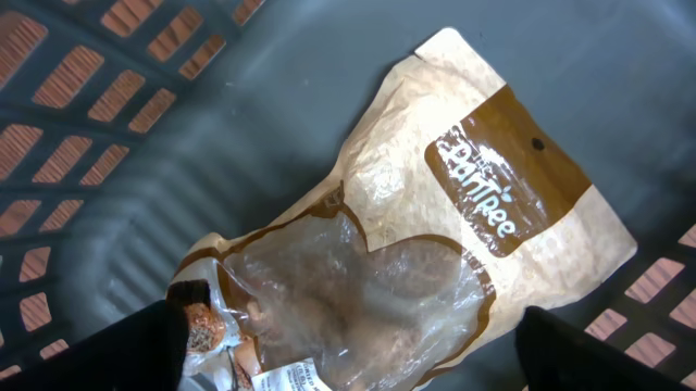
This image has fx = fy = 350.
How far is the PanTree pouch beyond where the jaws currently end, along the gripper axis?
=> Approximately 2.8 in.
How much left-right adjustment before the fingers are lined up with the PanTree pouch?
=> Right: 2.0 in.
